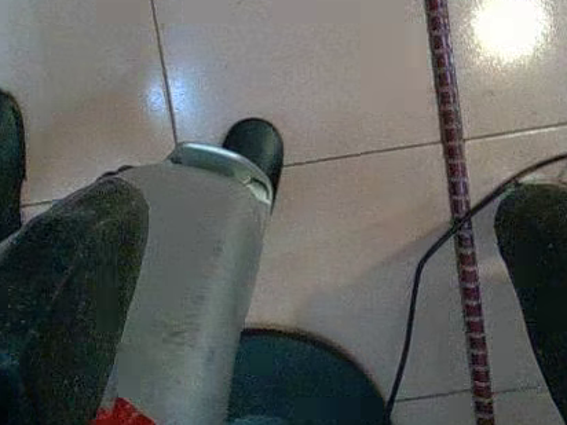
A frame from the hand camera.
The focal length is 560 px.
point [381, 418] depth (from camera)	66.2 cm
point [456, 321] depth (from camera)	65.2 cm
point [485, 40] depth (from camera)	60.1 cm
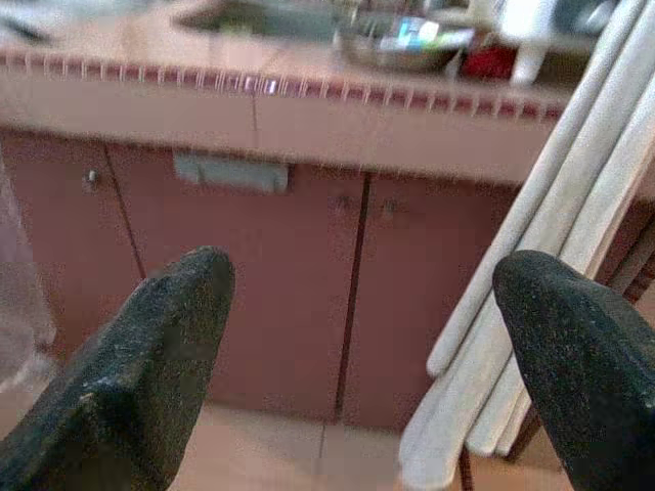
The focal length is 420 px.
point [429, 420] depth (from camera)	59.8 cm
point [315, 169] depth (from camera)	50.2 cm
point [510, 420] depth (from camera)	58.7 cm
